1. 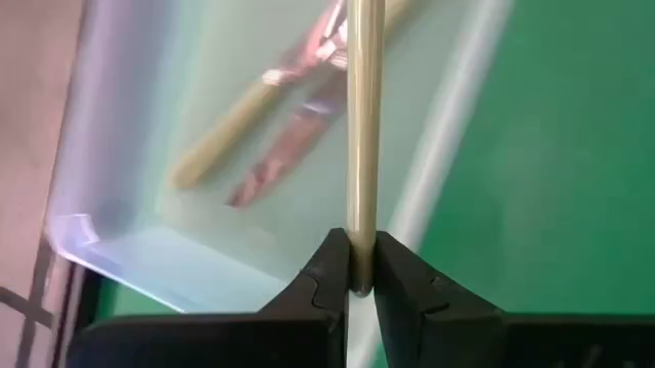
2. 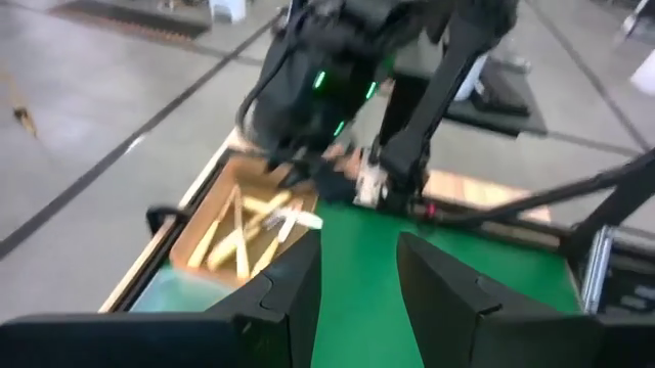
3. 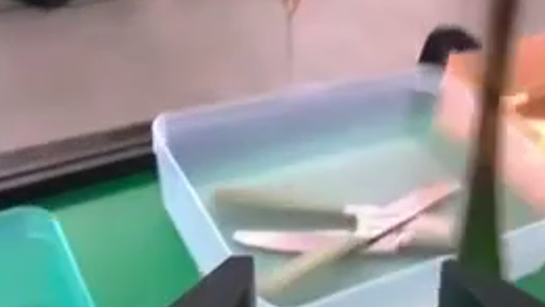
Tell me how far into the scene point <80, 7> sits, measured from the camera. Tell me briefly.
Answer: Approximately 258.3 centimeters.
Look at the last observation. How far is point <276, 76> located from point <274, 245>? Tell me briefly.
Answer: Approximately 192.7 centimeters.
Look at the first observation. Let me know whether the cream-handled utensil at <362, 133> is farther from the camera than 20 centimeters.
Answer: No
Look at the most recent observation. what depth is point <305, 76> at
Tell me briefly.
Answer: It's about 239.7 centimeters away.
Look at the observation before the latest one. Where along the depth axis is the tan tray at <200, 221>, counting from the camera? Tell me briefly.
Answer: The tan tray at <200, 221> sits about 55.8 centimeters away.
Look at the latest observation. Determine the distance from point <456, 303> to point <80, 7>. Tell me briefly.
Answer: Approximately 266.0 centimeters.
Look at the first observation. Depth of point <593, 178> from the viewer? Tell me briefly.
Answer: 17.5 centimeters.
